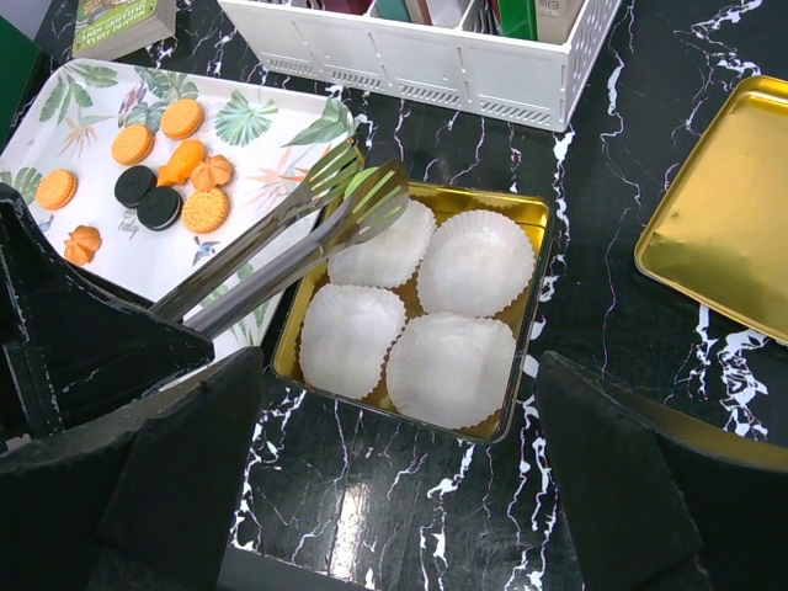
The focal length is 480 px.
> teleop check: sideways distance from claw to the black cookie located at (x=160, y=206)?
0.232 m to the left
> Test item: indicate whether the leaf-print tray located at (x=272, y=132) is located left or right of the gripper.
left
> By how much should the gripper move forward to bring its tips level with the orange cookie located at (x=206, y=209)?
about 0.280 m
